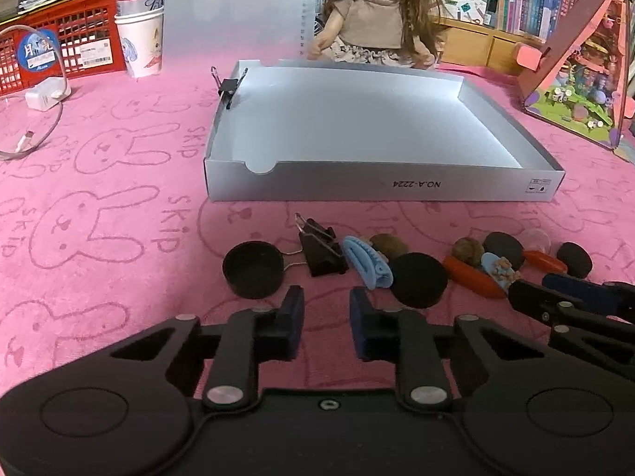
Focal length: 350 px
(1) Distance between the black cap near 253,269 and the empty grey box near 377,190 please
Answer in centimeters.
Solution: 10.6 centimeters.
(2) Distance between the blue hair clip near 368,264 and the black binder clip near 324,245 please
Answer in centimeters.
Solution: 2.8 centimeters.
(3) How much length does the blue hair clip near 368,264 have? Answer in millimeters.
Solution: 38 millimeters.
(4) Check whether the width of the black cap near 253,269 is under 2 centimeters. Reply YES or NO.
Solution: NO.
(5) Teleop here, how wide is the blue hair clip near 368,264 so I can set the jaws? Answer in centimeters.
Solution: 1.6 centimeters.
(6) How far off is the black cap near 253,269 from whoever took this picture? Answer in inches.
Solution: 7.3 inches.
